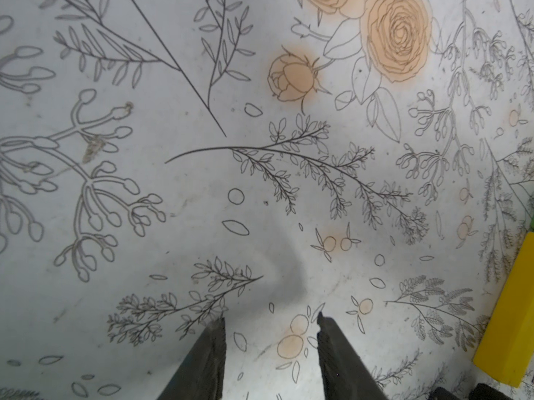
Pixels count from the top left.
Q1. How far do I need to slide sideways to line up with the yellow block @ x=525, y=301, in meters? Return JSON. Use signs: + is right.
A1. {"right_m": 0.160}

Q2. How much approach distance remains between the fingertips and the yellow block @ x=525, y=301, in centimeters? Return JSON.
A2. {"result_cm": 4.3}

